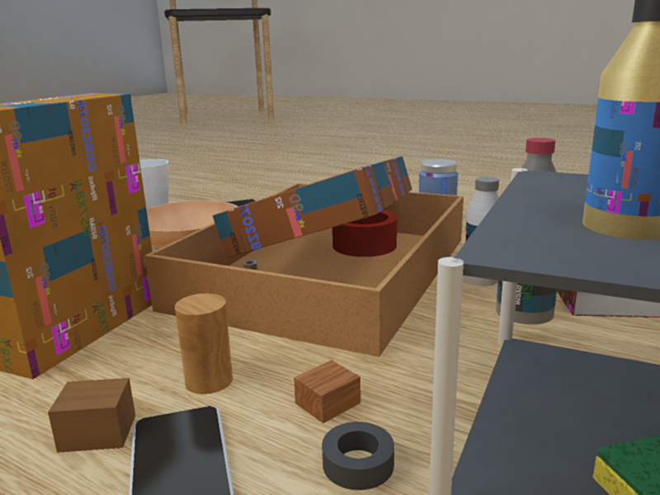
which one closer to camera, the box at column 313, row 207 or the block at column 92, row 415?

the block

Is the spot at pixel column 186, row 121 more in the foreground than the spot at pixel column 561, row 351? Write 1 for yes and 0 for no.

0

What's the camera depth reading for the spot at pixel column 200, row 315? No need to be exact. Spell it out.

five hundred sixteen millimetres

